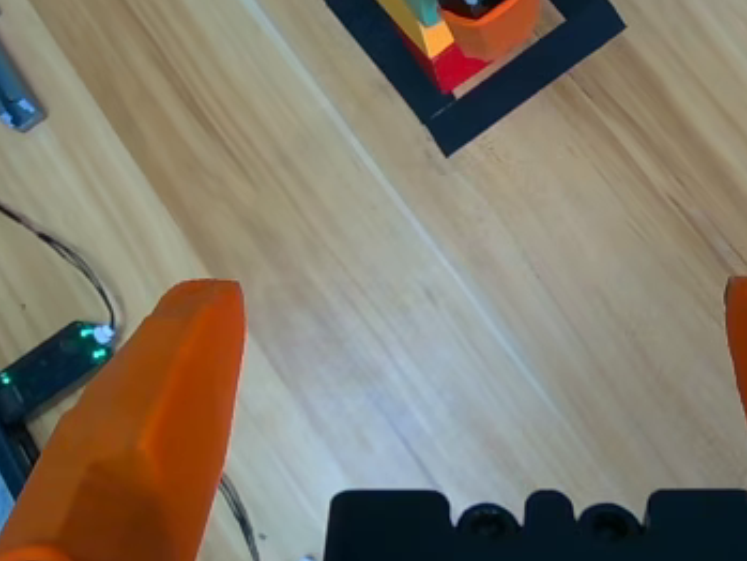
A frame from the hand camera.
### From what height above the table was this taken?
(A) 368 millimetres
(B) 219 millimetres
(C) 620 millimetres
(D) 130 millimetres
A

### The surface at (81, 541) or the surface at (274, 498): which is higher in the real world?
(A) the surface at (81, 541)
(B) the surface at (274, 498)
A

